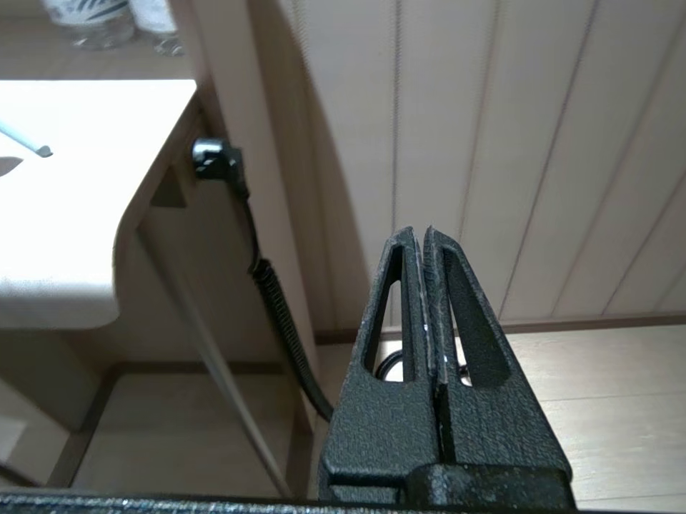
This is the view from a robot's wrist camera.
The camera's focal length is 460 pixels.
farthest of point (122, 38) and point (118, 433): point (118, 433)
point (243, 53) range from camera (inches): 19.8
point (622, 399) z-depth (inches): 36.0
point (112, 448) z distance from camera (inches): 39.3
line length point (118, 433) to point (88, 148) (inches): 34.0
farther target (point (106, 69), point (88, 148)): point (106, 69)
